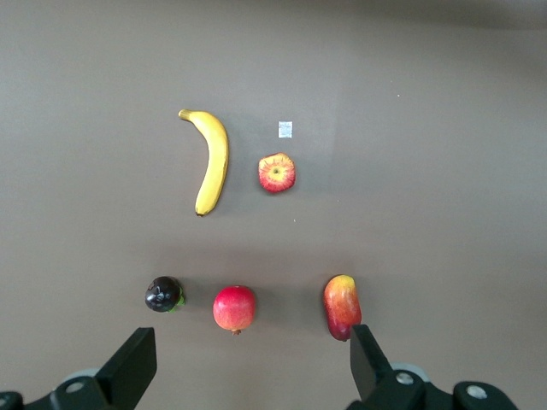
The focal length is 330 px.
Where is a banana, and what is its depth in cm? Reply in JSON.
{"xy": [208, 124], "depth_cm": 57.5}
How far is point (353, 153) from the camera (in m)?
0.612
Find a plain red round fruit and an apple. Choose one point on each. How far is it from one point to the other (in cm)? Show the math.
Plain red round fruit: at (234, 303), depth ≈ 57.5 cm
Apple: at (276, 166), depth ≈ 55.7 cm
Offset across the image ≈ 24.6 cm
Depth offset = 57.5 - 55.7 = 1.8 cm
Distance = √(offset across the image² + depth offset²) = √(24.6² + 1.8²) = 24.7 cm
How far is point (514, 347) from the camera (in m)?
0.659
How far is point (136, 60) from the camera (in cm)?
58.6
